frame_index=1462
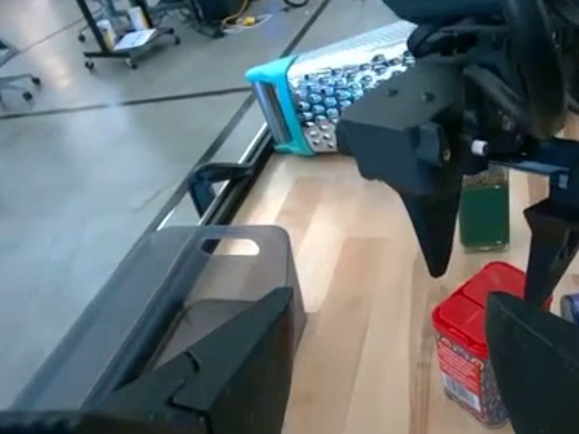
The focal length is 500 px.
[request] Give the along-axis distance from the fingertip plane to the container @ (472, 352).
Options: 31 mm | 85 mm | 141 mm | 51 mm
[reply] 141 mm
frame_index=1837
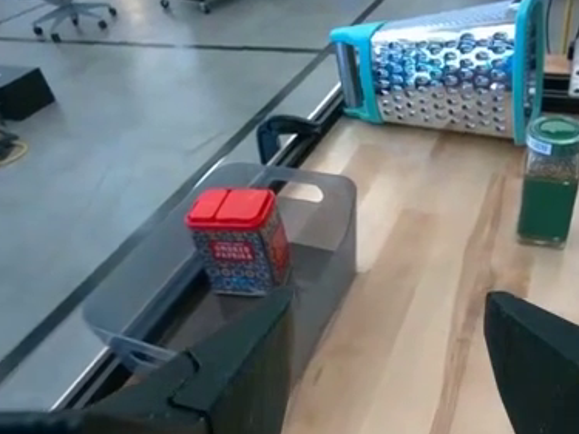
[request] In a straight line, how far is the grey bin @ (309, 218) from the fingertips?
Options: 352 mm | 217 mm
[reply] 352 mm
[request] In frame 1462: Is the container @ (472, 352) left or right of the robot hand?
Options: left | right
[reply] right
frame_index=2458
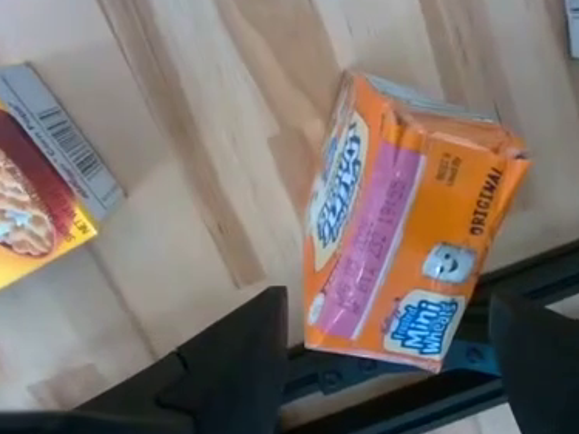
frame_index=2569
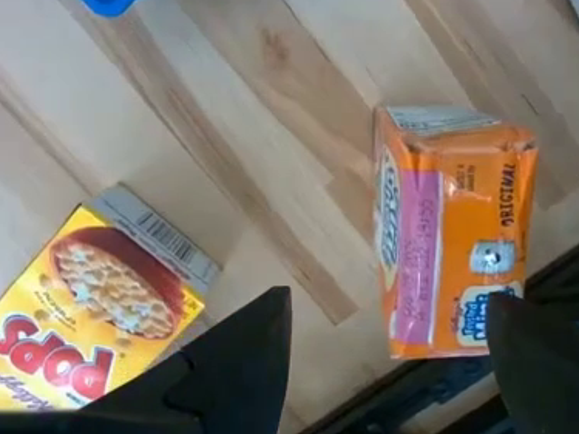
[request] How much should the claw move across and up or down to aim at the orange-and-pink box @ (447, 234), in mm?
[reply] Right 19 mm, then up 4 mm.
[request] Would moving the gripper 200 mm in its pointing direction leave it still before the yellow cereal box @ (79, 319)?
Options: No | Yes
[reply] No
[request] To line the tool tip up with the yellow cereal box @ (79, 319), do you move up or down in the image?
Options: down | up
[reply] down
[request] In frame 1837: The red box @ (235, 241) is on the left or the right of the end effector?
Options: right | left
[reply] left
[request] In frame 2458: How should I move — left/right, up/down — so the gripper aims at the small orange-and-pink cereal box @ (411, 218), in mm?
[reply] Right 6 mm, then up 14 mm.
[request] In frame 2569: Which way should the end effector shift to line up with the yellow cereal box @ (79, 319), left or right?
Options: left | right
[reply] left
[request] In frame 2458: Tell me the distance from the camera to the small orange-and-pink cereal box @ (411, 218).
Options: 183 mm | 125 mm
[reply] 125 mm
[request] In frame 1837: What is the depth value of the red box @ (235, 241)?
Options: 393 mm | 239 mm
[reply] 393 mm
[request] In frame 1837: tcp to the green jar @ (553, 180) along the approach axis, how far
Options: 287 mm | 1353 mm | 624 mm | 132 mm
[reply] 287 mm
